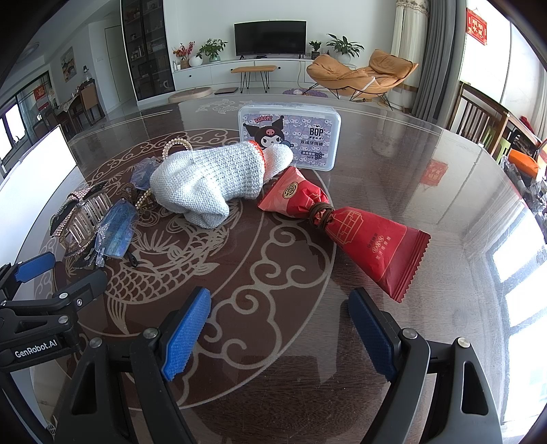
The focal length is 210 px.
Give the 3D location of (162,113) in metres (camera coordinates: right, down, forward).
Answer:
(-0.261, -0.276, 0.371)

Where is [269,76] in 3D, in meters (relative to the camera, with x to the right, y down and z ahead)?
(-0.089, -1.988, 2.095)

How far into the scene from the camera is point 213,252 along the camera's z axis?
0.149 m

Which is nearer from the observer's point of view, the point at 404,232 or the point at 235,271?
the point at 404,232

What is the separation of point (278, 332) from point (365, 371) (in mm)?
58

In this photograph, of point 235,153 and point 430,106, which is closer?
point 235,153

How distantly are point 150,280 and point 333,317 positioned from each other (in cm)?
13.1

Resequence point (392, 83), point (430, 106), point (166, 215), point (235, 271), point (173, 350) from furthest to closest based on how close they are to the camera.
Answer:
point (430, 106) > point (392, 83) > point (166, 215) > point (235, 271) > point (173, 350)

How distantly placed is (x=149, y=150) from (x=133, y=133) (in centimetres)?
14.3

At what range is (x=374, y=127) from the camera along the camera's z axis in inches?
11.55

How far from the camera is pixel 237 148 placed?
0.500ft

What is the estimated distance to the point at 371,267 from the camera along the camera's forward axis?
11.4 cm

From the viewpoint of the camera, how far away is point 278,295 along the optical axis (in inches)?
5.10

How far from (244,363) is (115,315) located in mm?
104

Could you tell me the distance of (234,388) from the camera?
0.307 ft

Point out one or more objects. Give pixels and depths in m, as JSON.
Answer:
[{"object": "red snack packet", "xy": [345, 222], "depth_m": 0.124}, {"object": "Kuromi floss box", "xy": [291, 137], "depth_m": 0.180}, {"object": "grey knitted glove", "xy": [209, 178], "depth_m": 0.138}]

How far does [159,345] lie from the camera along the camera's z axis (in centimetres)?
6.7

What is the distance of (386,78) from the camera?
1260 mm
